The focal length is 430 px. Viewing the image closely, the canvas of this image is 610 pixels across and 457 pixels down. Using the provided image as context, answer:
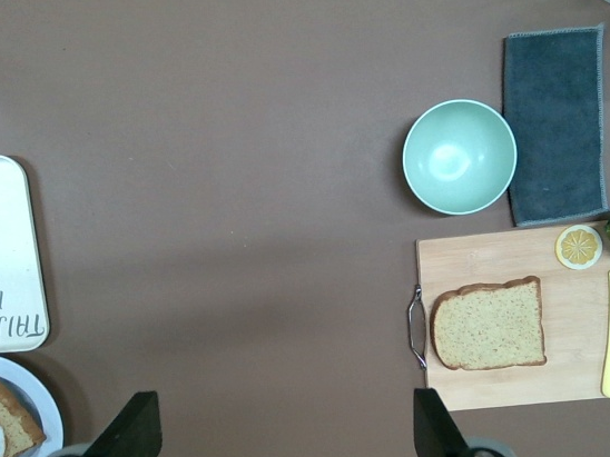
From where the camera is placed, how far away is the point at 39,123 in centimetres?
57.2

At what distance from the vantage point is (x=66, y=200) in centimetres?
57.9

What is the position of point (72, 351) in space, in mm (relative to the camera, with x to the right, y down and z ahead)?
(-322, 172, 598)

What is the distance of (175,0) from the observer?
550 millimetres

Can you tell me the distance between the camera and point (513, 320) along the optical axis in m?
0.541

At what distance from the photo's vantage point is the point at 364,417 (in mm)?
585

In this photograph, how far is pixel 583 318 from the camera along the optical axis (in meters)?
0.551

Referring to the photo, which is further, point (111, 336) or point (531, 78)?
point (111, 336)

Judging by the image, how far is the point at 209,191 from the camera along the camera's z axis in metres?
0.569

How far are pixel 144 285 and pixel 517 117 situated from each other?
53.4 cm

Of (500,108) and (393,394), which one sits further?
(393,394)

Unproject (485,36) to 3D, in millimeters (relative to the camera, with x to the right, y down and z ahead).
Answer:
(227, -241, 536)

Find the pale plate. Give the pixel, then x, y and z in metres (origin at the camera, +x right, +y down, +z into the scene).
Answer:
(27, 376), at (-0.367, 0.196, 0.569)

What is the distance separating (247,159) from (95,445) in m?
0.472

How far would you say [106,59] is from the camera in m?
0.561

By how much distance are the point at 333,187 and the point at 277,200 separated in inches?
2.93

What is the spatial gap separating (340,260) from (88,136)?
36.8 centimetres

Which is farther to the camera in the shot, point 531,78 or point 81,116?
point 81,116
